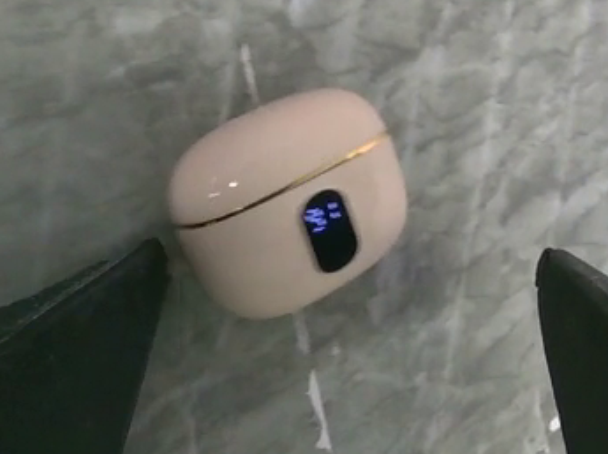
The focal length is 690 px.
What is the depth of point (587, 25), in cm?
22.7
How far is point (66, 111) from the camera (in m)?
0.141
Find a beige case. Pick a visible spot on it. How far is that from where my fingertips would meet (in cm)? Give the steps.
Where the fingertips would meet: pixel (347, 260), depth ≈ 14.9 cm
Beige case: pixel (242, 187), depth ≈ 14.0 cm
Ahead = object depth - fingertip depth = 14.0 - 14.9 = -0.9 cm
Right of the fingertips ≈ -2.1 cm
Down from the fingertips ≈ -1.6 cm
Total distance = sqrt(ahead^2 + right^2 + down^2) = sqrt((-0.9)^2 + (-2.1)^2 + (-1.6)^2) = 2.8 cm
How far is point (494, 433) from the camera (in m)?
0.218
